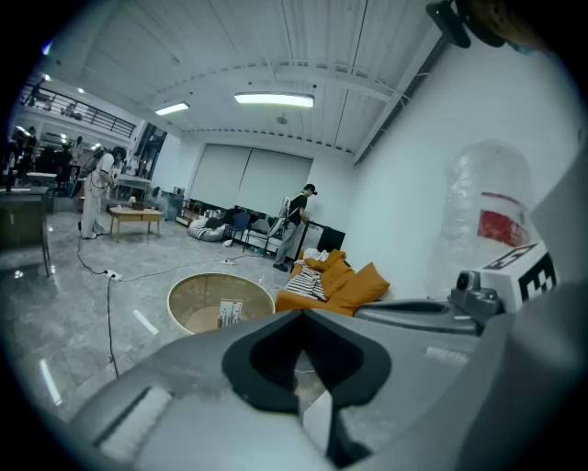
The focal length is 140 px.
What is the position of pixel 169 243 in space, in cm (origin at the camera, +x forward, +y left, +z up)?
(188.2, 218.0, -9.3)

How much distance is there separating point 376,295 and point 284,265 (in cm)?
214.8

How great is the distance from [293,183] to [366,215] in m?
2.018

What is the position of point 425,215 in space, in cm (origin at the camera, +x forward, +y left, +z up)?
(59.9, -71.4, 12.3)

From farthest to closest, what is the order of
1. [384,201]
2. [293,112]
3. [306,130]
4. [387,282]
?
[306,130]
[293,112]
[384,201]
[387,282]

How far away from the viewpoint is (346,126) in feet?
6.168

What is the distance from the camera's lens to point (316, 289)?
128.7 cm

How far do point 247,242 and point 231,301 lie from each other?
9.033ft

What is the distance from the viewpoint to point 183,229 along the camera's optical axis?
2790mm

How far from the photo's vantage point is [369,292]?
2.490 ft

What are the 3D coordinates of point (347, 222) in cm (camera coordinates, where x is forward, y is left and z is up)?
(256.8, -97.9, 30.3)

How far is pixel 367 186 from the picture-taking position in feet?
6.028

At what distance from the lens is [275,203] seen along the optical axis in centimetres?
321.9

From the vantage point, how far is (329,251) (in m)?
2.336

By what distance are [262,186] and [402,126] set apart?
2.968m

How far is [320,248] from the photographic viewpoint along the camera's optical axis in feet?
7.668

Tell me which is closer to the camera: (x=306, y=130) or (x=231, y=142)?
(x=306, y=130)

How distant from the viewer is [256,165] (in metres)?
3.206

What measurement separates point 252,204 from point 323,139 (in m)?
2.218

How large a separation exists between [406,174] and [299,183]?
2.493 m

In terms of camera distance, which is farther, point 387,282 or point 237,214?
point 237,214

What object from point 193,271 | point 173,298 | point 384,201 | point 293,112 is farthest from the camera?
point 293,112

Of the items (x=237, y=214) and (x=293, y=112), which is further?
(x=237, y=214)
